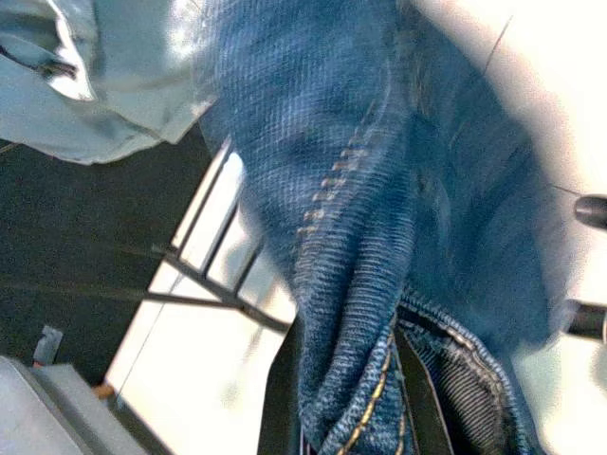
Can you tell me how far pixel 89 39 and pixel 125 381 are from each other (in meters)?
1.050

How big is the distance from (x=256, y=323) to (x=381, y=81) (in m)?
0.948

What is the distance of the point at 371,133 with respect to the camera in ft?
0.265

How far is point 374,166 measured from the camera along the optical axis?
7.6 centimetres

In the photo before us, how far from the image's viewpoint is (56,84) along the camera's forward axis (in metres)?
0.408

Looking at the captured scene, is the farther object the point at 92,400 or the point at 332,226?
the point at 92,400

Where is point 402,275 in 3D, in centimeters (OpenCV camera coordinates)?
(1.7, 0.9, 6.7)

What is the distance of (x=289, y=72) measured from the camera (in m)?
0.082

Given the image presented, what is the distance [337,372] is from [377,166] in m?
0.039

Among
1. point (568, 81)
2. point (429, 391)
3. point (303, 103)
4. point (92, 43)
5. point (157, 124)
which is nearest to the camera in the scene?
point (429, 391)

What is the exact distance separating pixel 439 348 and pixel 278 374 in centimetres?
3.9

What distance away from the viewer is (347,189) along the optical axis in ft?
0.241

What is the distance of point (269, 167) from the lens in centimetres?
8.1

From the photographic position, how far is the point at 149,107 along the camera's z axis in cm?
48.7

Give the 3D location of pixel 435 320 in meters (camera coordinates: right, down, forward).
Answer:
(0.029, 0.021, 0.086)

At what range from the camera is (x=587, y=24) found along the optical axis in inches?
31.84

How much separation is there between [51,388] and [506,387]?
3.682 feet

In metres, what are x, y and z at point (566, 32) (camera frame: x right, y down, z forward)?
(0.560, -0.414, 0.824)

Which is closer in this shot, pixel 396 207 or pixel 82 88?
pixel 396 207

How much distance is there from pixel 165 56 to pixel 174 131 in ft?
0.388

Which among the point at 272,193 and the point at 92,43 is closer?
the point at 272,193

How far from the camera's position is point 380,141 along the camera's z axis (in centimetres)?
7.9

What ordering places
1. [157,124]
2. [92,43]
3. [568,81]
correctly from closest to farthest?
[92,43], [157,124], [568,81]
